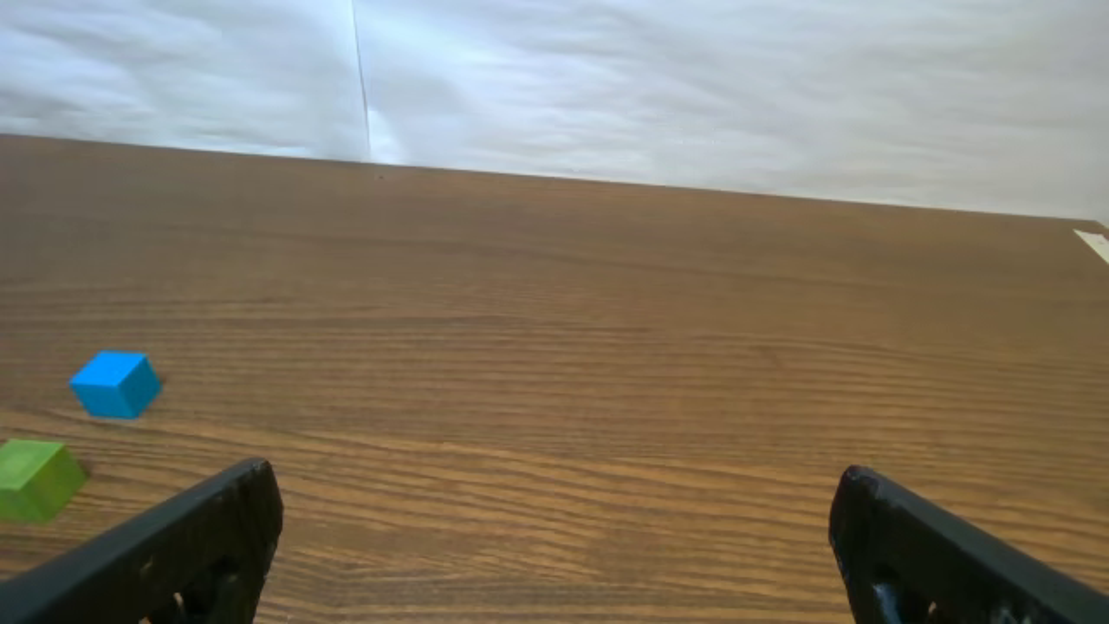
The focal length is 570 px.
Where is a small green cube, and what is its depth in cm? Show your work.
Location: (40, 468)
Edge pixels: (43, 442), (43, 522)
Apparent size = 522 - 442 = 80 px
Physical size ~ 3.7 cm
Depth = focal length * physical size / apparent size = 570 * 3.7 / 80 = 26.4 cm
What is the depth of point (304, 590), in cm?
24.3
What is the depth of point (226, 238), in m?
0.479
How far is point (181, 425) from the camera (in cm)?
31.5
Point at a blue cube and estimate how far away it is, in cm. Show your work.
Location: (116, 387)
Edge pixels: (94, 359), (141, 410)
Apparent size = sqrt((141 - 94)**2 + (410 - 359)**2) = 69 px
Physical size ~ 3.8 cm
Depth = focal length * physical size / apparent size = 570 * 3.8 / 69 = 31.4 cm
